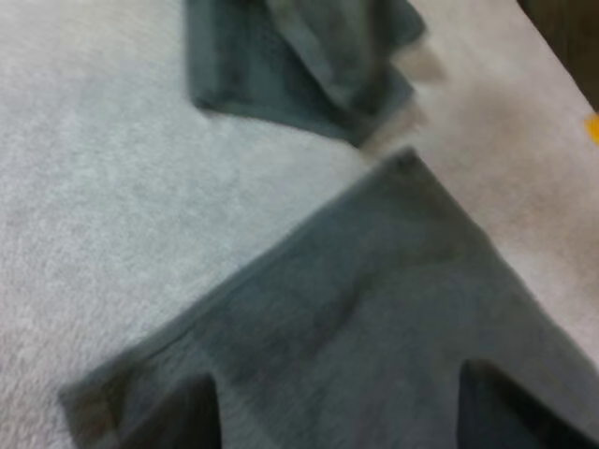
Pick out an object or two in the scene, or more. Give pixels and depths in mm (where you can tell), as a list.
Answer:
- flat towel (374, 308): 306 mm
- crumpled towel (308, 56)

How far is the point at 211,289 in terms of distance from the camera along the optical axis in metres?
0.266

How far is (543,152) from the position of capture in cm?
45.0

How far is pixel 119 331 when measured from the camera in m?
0.238

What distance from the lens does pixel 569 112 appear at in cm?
49.5

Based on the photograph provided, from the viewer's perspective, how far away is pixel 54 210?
24.6 cm

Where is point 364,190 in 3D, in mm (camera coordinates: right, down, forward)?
(31, -26, 341)

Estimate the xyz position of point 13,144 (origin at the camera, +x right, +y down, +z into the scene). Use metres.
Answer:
(-0.129, -0.039, 0.249)

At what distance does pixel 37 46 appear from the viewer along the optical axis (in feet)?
0.896

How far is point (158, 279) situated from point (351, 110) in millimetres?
165

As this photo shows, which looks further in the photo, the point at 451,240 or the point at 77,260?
the point at 451,240

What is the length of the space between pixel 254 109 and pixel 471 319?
0.174 m

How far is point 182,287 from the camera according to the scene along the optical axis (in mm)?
260

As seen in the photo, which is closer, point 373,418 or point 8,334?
point 8,334

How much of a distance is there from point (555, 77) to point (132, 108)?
0.387 metres

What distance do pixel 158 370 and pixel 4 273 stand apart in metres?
0.072

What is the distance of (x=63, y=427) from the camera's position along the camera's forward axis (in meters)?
0.214

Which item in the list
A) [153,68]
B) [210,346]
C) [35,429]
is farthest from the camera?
[153,68]
